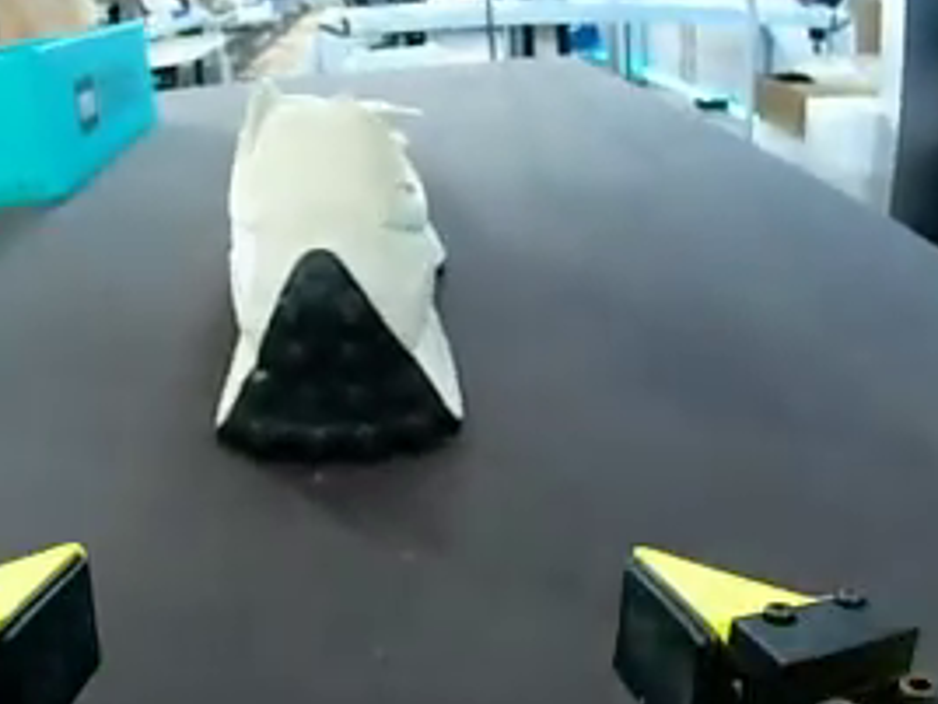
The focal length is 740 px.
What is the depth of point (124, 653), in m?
0.182
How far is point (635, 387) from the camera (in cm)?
28.7
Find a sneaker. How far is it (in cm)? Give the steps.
Position in the image: (337, 281)
Endpoints: (337, 455), (358, 98)
Size in pixels = sqrt((358 - 337)^2 + (455 - 98)^2) = 358 px
Physical size ≈ 12.3 cm
Distance = focal length * physical size / size in pixels = 740 * 12.3 / 358 = 25.4 cm
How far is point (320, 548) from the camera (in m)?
0.221
